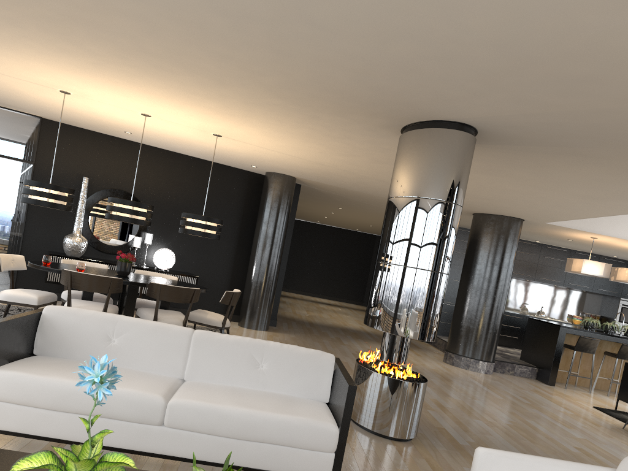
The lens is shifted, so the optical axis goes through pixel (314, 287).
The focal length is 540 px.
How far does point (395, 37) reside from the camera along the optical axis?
3.11 metres

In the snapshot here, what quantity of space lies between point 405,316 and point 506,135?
5.76ft

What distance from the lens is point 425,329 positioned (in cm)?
457

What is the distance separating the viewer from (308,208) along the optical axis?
48.4 feet

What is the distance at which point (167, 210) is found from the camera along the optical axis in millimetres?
9150

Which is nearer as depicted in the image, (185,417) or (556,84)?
(185,417)

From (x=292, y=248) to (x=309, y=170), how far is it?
39.0ft

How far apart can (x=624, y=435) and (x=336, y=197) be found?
6715 mm

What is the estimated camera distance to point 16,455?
229 centimetres

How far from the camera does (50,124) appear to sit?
27.0ft

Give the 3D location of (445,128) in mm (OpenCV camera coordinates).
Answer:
(1098, -1326, 4519)

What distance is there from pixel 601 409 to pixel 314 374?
20.2 ft

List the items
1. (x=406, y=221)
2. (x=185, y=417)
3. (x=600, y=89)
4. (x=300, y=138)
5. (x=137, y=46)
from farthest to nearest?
1. (x=300, y=138)
2. (x=406, y=221)
3. (x=137, y=46)
4. (x=600, y=89)
5. (x=185, y=417)

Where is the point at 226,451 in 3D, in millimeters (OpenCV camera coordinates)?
(-483, 908, 2992)

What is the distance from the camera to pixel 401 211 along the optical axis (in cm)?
472

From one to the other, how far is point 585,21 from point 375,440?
10.9 ft

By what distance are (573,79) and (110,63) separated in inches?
145

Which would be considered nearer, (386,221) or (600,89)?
(600,89)

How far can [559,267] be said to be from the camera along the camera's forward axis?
12.5 metres

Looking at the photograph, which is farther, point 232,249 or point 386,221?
point 232,249

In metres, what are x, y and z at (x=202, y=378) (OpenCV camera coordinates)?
(-0.72, 0.59, 3.52)

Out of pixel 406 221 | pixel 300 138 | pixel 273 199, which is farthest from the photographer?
pixel 273 199

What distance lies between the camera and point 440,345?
11629 mm
